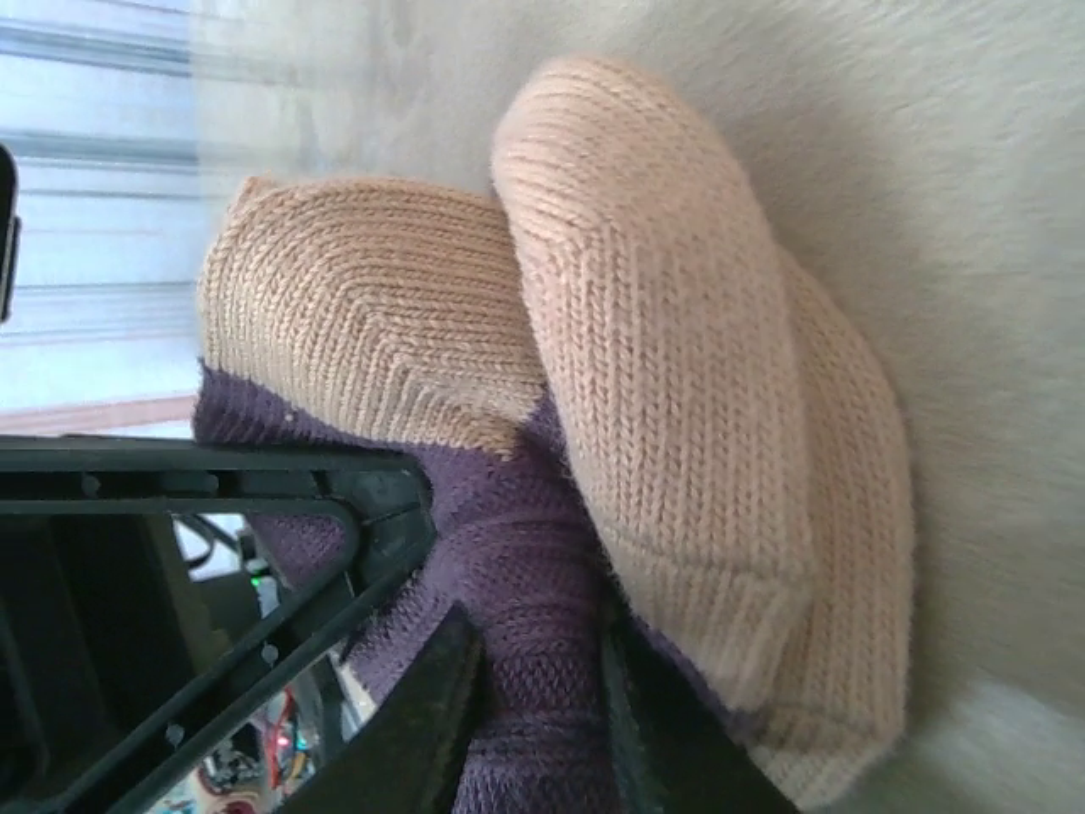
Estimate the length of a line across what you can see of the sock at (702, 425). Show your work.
True span: about 3.2 cm
Opposite edges: (579, 482), (869, 350)
Apparent span = sqrt((869 - 579)^2 + (482 - 350)^2) = 319 px
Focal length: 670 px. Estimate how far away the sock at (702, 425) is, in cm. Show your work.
Distance = focal length * true span / apparent span = 670 * 3.2 / 319 = 6.7 cm
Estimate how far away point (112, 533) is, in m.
0.102
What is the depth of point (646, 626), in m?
0.073
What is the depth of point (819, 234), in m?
0.070
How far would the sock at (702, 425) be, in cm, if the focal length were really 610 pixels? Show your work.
Distance = focal length * true span / apparent span = 610 * 3.2 / 319 = 6.1 cm
